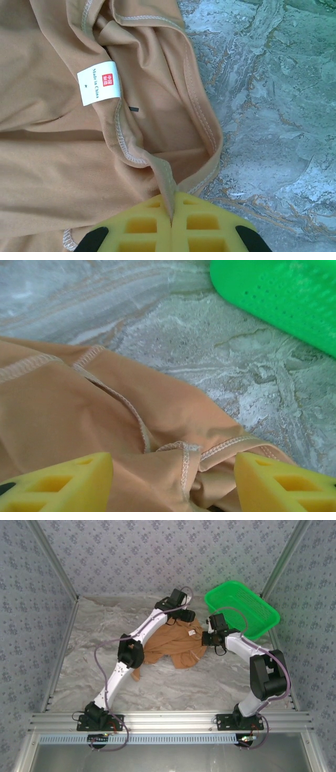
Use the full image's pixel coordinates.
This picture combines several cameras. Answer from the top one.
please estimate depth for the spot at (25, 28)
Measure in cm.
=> 16.2 centimetres.
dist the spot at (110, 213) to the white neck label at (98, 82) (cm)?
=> 9.6 centimetres.
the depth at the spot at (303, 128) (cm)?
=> 14.8 centimetres.
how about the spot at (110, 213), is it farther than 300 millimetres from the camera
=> No.
